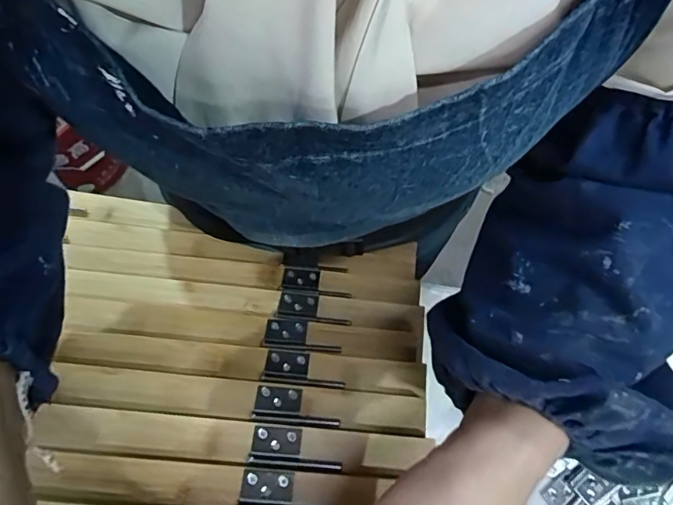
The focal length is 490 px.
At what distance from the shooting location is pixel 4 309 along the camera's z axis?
165mm

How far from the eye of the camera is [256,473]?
0.939ft

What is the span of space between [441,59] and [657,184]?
135 millimetres

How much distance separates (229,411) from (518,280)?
19.7cm

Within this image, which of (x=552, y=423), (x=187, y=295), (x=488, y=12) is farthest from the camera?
(x=187, y=295)

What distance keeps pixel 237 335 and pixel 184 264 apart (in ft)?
0.294

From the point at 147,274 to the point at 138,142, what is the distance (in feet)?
0.748

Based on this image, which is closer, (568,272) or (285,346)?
(568,272)

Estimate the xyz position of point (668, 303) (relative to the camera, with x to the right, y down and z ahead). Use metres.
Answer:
(0.156, 0.024, 0.232)

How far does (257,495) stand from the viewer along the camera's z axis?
11.09 inches

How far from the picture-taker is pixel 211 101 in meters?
0.166

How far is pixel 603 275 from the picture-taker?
8.98 inches

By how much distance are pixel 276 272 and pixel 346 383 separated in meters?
0.117

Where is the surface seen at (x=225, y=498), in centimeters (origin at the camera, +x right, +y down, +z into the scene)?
(-6.4, 14.1, 28.2)

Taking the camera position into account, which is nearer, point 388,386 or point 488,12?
point 488,12

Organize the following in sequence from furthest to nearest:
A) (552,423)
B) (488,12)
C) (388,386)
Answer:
(388,386)
(552,423)
(488,12)

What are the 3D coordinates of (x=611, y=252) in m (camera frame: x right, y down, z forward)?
(0.127, 0.000, 0.227)

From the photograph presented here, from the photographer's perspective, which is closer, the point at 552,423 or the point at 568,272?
the point at 552,423

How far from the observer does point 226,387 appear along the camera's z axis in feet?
1.078

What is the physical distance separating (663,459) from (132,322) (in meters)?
0.332

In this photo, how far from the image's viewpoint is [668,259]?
0.761 ft

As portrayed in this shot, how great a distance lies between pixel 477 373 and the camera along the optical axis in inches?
8.22

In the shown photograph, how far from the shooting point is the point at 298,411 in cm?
32.0
